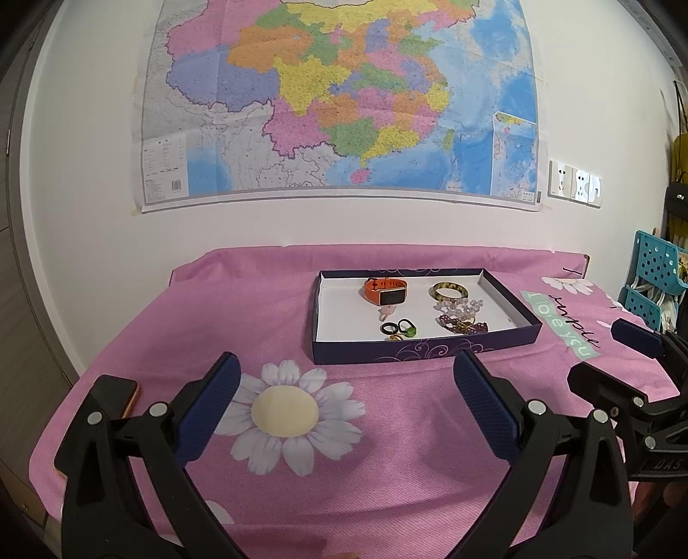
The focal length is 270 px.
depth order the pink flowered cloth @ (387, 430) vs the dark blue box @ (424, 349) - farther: The dark blue box
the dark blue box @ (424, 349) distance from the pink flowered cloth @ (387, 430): 0.104 metres
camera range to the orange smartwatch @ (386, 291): 0.378 metres
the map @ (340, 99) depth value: 0.405 metres
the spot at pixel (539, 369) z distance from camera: 0.243 metres
